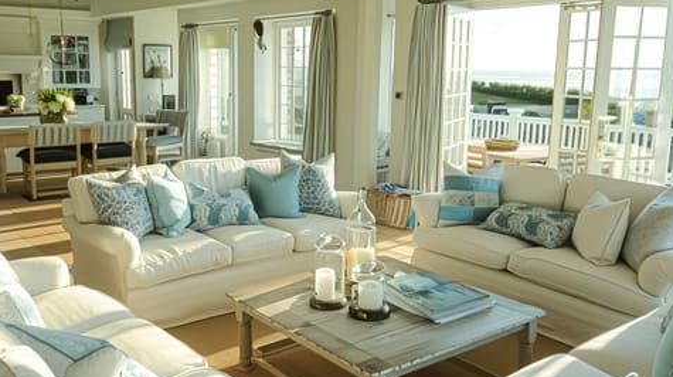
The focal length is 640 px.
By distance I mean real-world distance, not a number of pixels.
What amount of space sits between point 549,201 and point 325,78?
343 centimetres

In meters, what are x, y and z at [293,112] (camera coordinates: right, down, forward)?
(-0.55, -0.98, 8.26)

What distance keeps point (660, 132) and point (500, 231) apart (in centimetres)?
193

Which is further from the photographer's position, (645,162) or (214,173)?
(645,162)

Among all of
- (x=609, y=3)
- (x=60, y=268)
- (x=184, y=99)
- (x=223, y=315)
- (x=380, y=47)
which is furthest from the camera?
(x=184, y=99)

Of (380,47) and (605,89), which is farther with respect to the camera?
(380,47)

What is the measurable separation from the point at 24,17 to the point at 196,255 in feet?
28.2

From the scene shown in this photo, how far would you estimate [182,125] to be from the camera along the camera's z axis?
8721 mm

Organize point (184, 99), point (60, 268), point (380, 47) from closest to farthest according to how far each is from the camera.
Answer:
point (60, 268), point (380, 47), point (184, 99)

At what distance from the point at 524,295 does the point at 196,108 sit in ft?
22.4

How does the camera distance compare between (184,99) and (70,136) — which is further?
(184,99)

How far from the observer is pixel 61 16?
10760 mm

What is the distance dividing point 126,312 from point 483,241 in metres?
2.39

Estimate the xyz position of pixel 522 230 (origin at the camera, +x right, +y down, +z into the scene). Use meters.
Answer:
(1.22, 0.27, 4.27)

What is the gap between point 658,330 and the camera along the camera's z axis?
9.30 feet

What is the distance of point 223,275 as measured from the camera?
13.3 ft

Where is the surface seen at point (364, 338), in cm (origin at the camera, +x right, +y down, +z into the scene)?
(12, 65, 281)

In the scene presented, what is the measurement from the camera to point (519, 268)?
4040 millimetres

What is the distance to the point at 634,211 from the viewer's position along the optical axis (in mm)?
4037

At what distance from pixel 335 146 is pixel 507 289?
140 inches

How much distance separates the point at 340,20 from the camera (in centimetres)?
709

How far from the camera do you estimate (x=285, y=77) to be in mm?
8263

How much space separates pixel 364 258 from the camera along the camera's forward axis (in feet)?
10.9
